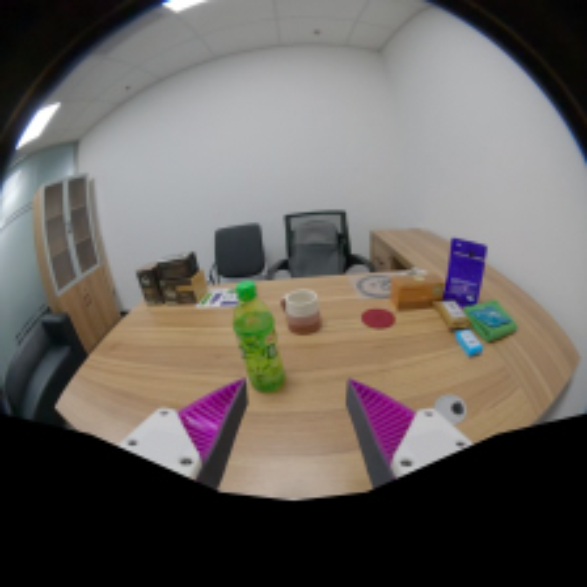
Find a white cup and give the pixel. (302, 310)
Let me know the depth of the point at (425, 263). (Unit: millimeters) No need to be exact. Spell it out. Eight hundred fifty-nine millimetres
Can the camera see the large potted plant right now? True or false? False
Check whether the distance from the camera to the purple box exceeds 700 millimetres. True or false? False
